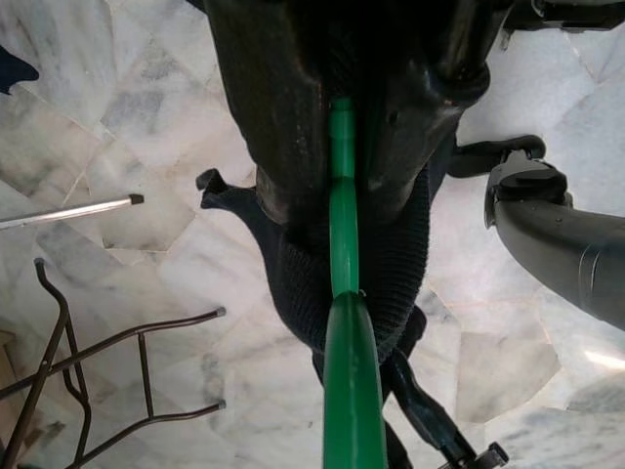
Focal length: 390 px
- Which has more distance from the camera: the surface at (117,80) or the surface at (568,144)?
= surface at (117,80)
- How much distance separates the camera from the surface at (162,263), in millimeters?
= 1052
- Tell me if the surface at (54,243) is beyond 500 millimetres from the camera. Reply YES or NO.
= YES
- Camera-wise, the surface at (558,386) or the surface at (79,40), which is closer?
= surface at (79,40)
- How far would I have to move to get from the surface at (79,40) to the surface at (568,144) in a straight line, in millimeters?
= 1039
